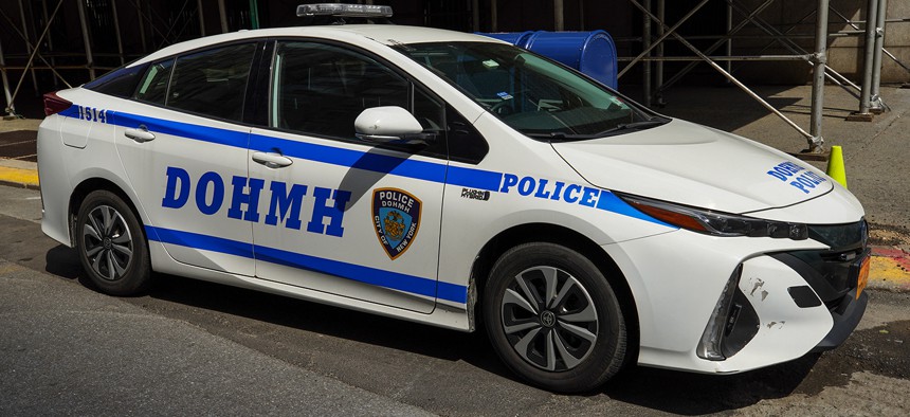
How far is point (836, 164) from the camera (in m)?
6.293
